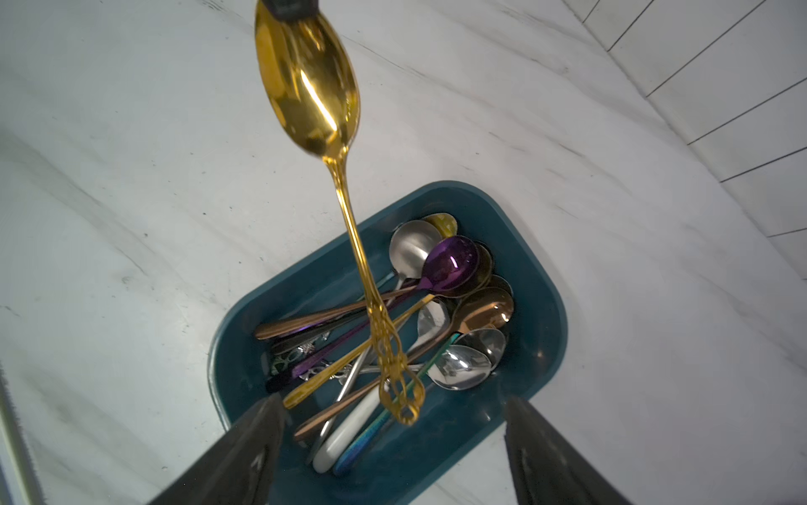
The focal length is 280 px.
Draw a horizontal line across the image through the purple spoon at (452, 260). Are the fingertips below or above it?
below
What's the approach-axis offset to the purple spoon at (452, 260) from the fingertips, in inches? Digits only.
6.0
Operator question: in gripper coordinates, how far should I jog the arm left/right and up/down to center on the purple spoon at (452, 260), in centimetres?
5.0 right / 2.6 down
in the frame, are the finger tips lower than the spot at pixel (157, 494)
no
